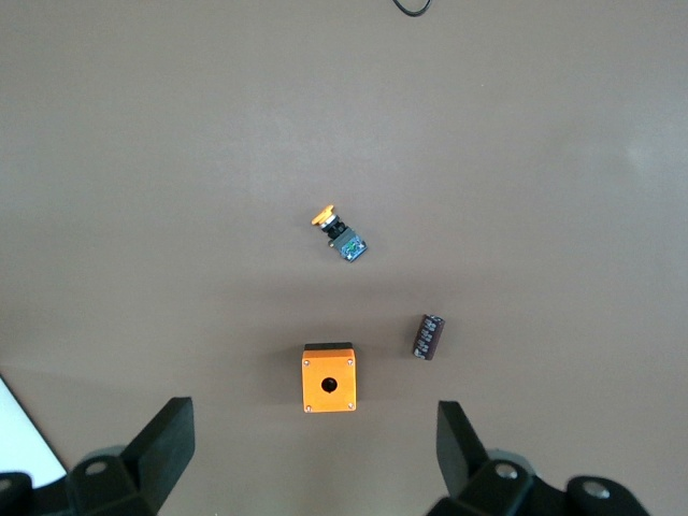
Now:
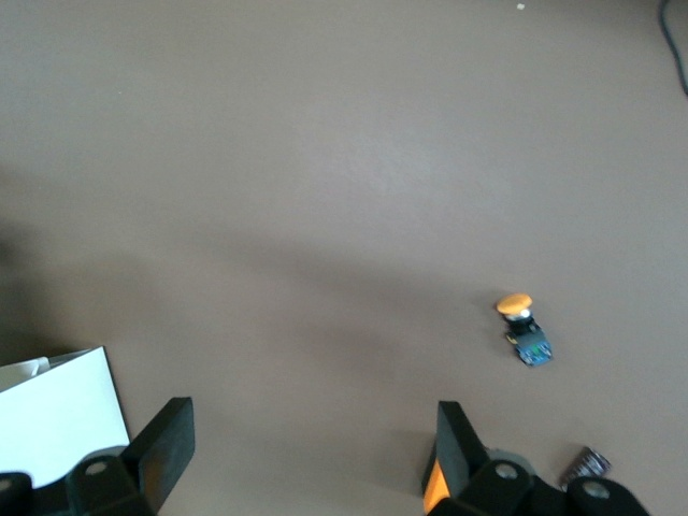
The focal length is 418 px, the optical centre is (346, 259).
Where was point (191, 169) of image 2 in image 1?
[18, 185]
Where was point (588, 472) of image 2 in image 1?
[427, 332]
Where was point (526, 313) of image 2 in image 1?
[332, 218]
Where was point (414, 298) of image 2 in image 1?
[245, 236]
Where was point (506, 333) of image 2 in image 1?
[329, 242]
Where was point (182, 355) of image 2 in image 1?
[67, 349]
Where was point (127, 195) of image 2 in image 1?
out of view
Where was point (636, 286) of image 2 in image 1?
[417, 171]
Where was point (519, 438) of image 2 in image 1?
[371, 324]
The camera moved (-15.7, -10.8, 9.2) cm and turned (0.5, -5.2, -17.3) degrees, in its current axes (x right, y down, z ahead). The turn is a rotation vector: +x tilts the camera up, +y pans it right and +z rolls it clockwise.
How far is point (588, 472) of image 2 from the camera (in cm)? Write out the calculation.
Same point in image 1: (427, 332)
Lens distortion: small
Without the rotation = (427, 332) rotated by (-0.5, 5.2, 17.3) degrees = (440, 364)
Shift in x = 440 - 588 = -148 px
Pixels from centre = 440 - 346 = 94 px
Depth = (focal length · move right - pixels from centre · move ahead) / shift = (418 · (-15.7) - 94 · 9.2) / (-148) = (-6562.6 - 864.8) / (-148) = -7427.4 / (-148) = 50.2 cm
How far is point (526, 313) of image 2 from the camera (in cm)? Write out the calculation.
Same point in image 1: (332, 218)
Lens distortion: small
Without the rotation = (332, 218) rotated by (-0.5, 5.2, 17.3) degrees = (382, 225)
Shift in x = 382 - 526 = -144 px
Pixels from centre = 382 - 346 = 36 px
Depth = (focal length · move right - pixels from centre · move ahead) / shift = (418 · (-15.7) - 36 · 9.2) / (-144) = (-6562.6 - 331.2) / (-144) = -6893.8 / (-144) = 47.9 cm
